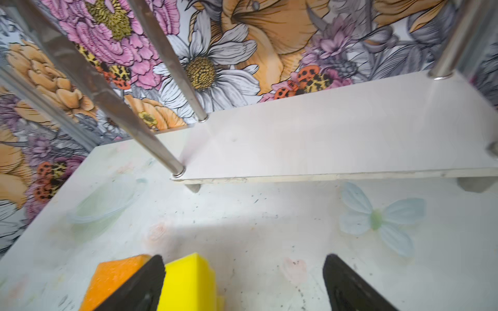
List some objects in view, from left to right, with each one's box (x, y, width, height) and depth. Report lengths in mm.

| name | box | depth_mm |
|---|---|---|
| orange block | [79, 255, 72, 56] | 220 |
| yellow block | [157, 253, 67, 58] | 172 |
| white shelf | [177, 72, 321, 111] | 256 |

